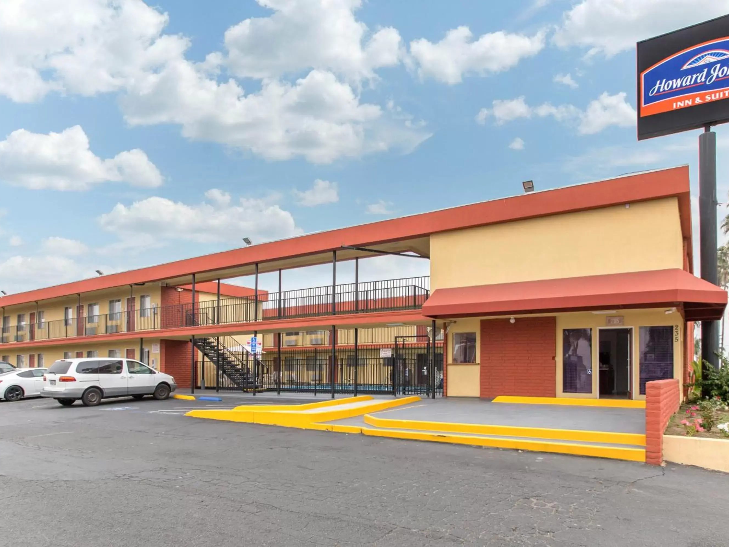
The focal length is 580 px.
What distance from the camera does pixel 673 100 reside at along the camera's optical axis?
57.0 ft

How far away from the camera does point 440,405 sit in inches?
635

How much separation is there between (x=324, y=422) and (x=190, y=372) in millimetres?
20594

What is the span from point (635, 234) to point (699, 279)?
6.33ft

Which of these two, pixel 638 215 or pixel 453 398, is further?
pixel 453 398

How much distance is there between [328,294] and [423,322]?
4664mm

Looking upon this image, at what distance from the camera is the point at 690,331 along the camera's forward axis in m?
24.0

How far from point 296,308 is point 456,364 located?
8241 mm

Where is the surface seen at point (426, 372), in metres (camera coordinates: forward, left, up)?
(23.17, -2.49, -3.96)

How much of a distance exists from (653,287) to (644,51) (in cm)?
859

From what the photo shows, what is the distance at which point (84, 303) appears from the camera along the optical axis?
36.7 metres

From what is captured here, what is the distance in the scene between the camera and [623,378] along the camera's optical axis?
1592 cm

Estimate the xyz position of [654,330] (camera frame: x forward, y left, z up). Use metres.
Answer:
(15.41, -7.79, -1.53)

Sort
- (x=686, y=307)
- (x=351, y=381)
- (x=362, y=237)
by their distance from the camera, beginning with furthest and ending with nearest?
(x=351, y=381) → (x=362, y=237) → (x=686, y=307)

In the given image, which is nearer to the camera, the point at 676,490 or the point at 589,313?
the point at 676,490

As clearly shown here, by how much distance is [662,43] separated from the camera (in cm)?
1765

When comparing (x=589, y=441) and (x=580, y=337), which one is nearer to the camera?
(x=589, y=441)

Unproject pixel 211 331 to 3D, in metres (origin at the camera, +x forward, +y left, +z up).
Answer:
(25.92, 6.79, -2.57)

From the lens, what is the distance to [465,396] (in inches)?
719

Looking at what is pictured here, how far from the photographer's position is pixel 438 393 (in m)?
20.0

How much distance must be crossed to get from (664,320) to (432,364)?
7203mm

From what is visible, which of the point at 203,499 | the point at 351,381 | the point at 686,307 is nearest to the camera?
the point at 203,499

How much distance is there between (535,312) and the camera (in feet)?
53.8
